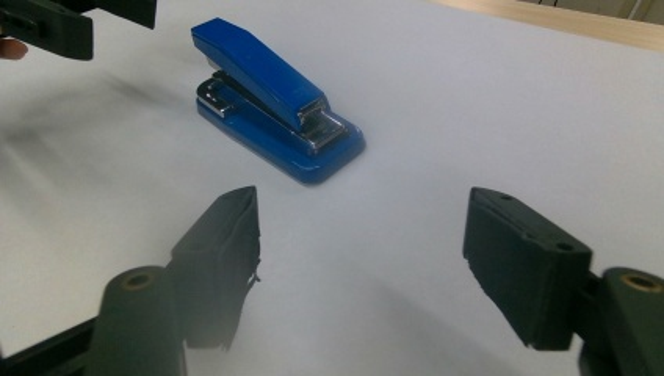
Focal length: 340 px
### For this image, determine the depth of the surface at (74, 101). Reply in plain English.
Approximately 29.0 cm.

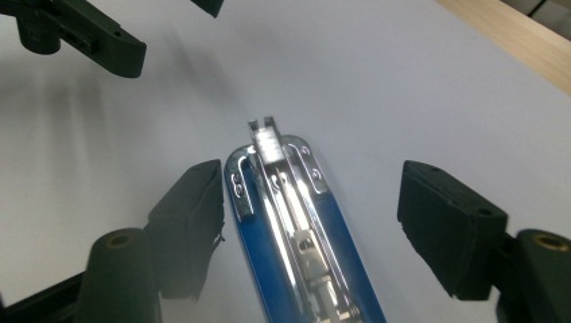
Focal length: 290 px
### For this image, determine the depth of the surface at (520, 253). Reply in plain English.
Approximately 6.0 cm.

